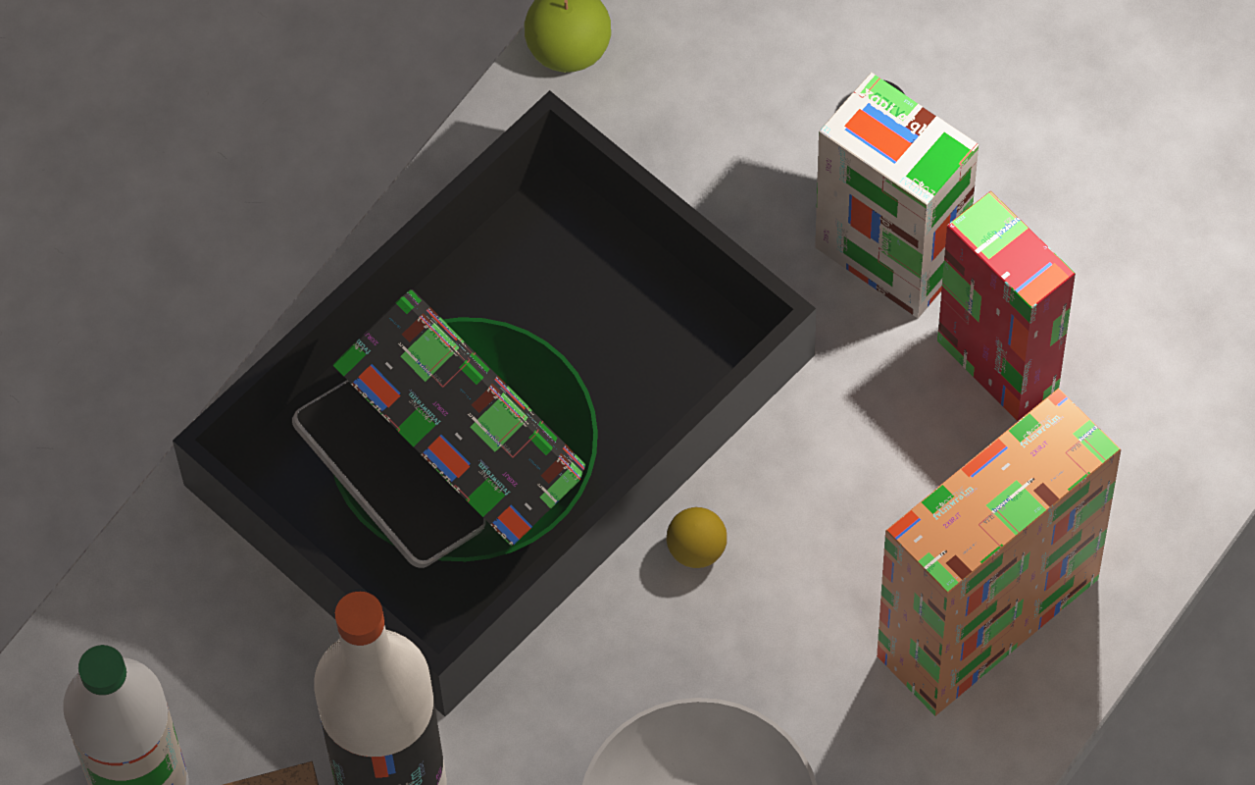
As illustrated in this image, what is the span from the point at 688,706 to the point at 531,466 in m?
0.197

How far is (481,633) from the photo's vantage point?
313.3cm

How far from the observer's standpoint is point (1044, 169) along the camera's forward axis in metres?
3.364

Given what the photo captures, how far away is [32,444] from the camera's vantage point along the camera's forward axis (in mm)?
4284

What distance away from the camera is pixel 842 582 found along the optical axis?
322.5cm

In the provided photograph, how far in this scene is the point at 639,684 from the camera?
319.5 cm

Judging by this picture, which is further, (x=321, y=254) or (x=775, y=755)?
(x=321, y=254)

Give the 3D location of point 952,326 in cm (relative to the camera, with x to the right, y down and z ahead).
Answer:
(23.0, -4.7, 325.9)

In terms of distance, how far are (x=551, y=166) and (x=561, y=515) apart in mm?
309

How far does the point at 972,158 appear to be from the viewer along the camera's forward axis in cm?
318.1

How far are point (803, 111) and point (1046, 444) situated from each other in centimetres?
45.8

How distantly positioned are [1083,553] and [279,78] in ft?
4.964

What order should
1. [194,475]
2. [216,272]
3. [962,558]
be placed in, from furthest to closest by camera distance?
[216,272] → [194,475] → [962,558]

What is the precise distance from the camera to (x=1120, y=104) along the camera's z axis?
11.108 ft

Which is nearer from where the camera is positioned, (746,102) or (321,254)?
(746,102)

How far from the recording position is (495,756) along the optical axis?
3.174 m

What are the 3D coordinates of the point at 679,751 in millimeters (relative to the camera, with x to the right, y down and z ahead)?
(36, 246, 3155)

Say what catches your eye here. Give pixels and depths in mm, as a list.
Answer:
- ball [696, 537]: 3197 mm
- phone [387, 476]: 3193 mm
